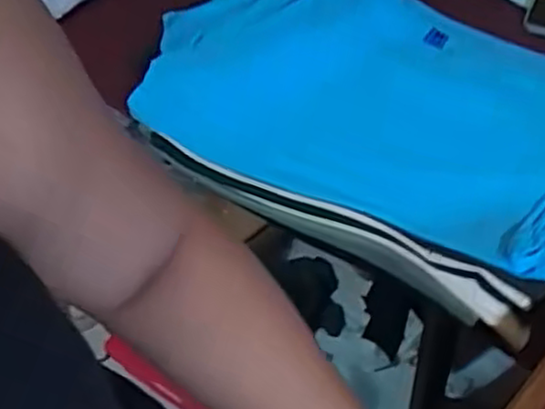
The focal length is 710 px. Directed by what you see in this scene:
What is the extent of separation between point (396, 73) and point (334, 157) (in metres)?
0.153

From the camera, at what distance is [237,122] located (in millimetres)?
843

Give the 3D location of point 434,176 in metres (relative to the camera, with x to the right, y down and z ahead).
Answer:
(0.184, -0.031, 0.787)

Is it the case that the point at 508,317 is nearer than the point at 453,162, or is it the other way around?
the point at 508,317

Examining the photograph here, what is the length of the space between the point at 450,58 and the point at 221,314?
1.994 ft

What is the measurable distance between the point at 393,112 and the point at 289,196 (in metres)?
0.186

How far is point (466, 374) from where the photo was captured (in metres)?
1.196

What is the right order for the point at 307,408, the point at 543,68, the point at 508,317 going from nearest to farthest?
the point at 307,408 < the point at 508,317 < the point at 543,68

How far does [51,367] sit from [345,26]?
0.766 metres

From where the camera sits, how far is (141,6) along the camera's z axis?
3.446ft

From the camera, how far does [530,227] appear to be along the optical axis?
67.9cm

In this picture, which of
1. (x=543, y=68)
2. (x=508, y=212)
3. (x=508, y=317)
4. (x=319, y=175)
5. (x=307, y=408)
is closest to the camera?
(x=307, y=408)

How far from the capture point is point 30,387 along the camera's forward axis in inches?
8.85

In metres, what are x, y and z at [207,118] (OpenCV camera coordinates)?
(-0.070, -0.096, 0.842)

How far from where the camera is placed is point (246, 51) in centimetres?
90.9

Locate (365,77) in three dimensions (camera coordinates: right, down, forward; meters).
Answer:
(0.118, -0.156, 0.885)

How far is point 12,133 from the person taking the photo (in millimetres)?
244

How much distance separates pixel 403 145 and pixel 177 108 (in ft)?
0.858

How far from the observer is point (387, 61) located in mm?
894

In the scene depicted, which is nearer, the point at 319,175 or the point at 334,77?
the point at 319,175

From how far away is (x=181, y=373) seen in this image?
0.410 metres

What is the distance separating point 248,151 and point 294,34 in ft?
0.645
